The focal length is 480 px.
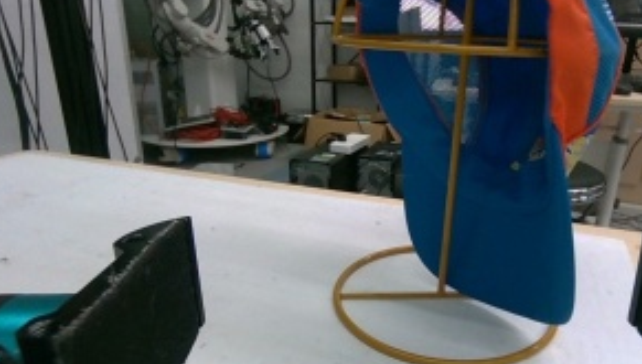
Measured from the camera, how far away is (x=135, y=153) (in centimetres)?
231.6

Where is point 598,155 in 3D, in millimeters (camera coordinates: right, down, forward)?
(1052, -102, 1732)

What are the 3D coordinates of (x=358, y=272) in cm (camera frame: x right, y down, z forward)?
(3.1, 7.3, 38.1)

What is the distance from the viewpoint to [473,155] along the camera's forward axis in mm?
301

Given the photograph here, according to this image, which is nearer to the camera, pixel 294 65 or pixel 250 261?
pixel 250 261

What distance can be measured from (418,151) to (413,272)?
0.108 meters

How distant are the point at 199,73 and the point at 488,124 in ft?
9.126

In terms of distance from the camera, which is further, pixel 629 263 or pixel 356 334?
pixel 629 263

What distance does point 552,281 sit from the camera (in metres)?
0.258

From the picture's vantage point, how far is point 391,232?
1.496ft

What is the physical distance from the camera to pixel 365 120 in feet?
9.393

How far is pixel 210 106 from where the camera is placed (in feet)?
9.646

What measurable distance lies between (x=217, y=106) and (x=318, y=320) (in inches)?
110.09

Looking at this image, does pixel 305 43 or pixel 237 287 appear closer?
pixel 237 287

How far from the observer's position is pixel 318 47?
347.1cm

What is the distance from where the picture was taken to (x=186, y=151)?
2.909 meters

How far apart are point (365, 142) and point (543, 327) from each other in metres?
1.643

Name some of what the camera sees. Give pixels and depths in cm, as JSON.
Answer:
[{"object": "cap", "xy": [493, 113], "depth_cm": 28.7}]
